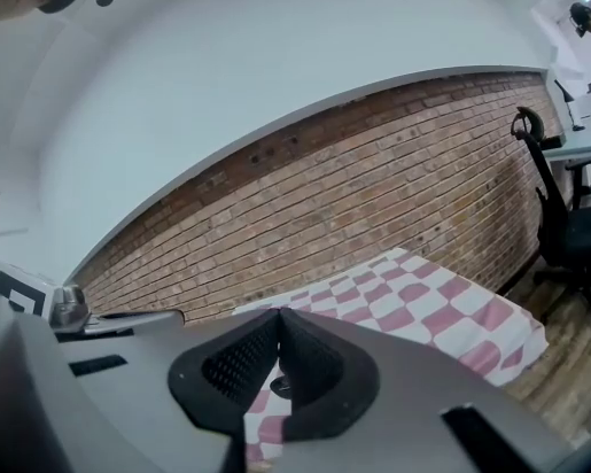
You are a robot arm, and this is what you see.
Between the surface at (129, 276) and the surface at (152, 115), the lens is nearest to the surface at (152, 115).
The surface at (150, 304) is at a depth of 883 millimetres.
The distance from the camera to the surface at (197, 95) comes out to 540 millimetres.
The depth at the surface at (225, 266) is 800 millimetres.
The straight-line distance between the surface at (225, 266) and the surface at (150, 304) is 672 millimetres.
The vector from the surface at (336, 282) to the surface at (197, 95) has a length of 991 millimetres.
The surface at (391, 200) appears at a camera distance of 710 millimetres.
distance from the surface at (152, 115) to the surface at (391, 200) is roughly 1193 millimetres
